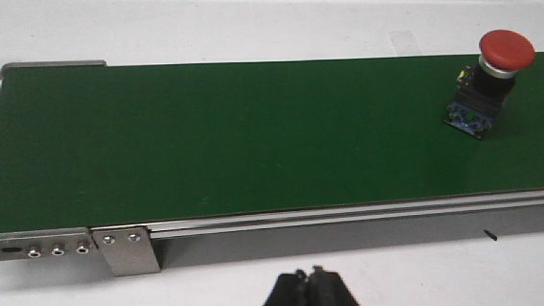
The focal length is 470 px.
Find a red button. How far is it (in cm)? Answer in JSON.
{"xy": [508, 51], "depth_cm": 32.6}
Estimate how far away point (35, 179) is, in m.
0.32
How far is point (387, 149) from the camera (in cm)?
36.0
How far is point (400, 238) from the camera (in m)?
0.40
